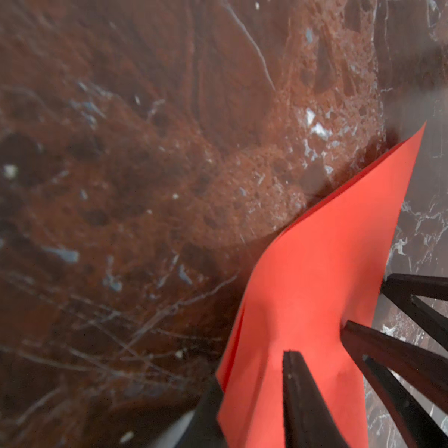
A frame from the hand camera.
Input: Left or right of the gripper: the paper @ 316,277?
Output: Right
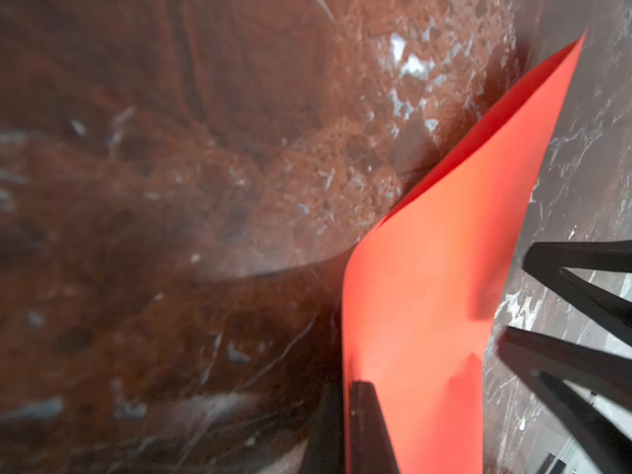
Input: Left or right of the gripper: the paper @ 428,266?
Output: Right
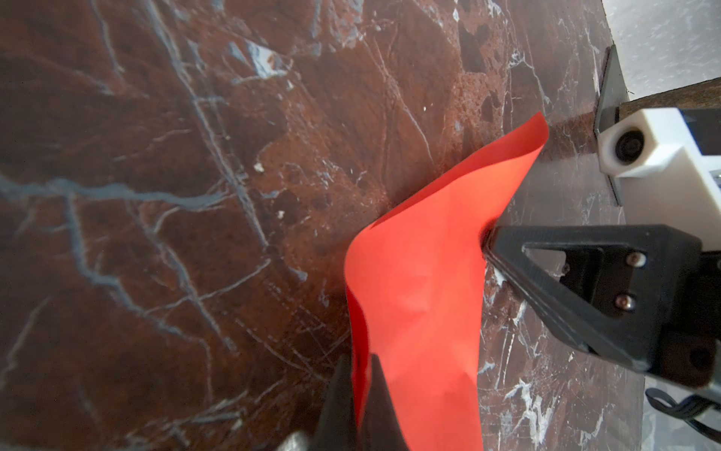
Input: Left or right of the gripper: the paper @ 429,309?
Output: Right
